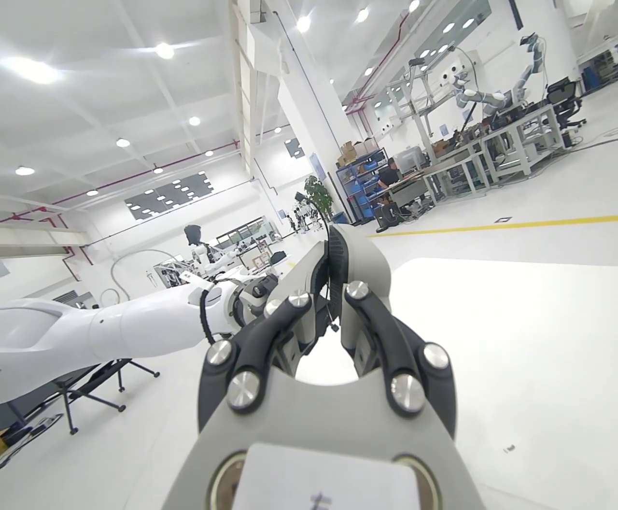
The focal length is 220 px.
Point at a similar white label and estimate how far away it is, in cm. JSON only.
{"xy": [328, 478], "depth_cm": 4.4}
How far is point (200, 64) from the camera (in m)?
4.310
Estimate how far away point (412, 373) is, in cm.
6.3
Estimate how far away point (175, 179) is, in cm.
636.3
